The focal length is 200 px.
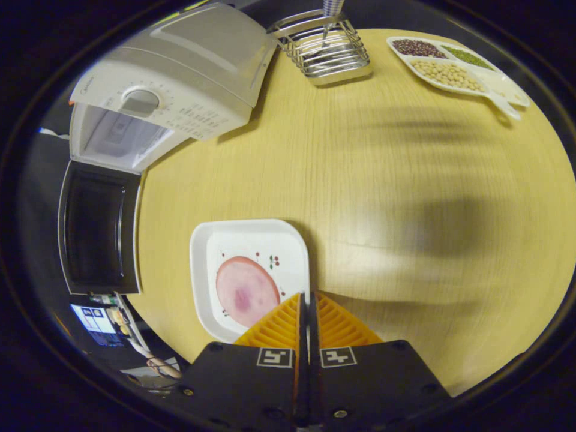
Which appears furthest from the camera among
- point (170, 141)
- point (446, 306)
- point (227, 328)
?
point (170, 141)

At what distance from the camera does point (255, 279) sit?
0.169m

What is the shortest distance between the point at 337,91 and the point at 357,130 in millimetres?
67

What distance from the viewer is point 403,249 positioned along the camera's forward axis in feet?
0.389

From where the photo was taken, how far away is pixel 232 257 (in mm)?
187

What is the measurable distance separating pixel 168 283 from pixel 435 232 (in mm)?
385

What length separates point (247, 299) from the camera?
17.2 centimetres

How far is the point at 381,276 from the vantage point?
124mm

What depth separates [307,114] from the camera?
0.569ft

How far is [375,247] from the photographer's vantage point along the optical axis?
129 mm

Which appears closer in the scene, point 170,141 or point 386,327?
point 386,327

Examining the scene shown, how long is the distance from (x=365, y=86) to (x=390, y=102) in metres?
0.038

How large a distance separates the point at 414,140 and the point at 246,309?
0.234 meters

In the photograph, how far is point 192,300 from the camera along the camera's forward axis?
0.782 feet

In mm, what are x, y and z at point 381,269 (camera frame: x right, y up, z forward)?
(69, -45, 124)

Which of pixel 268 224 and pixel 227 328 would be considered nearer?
pixel 268 224

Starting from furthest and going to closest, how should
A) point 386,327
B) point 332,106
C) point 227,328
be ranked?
point 227,328 > point 332,106 > point 386,327

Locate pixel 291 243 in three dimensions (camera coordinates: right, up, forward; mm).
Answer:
(3, -26, 158)

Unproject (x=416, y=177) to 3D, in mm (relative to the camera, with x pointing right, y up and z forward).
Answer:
(96, 34, 119)

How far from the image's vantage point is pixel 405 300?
11.1 centimetres

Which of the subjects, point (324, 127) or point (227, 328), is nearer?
point (324, 127)

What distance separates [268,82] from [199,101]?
0.131 metres

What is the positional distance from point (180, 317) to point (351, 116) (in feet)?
1.372
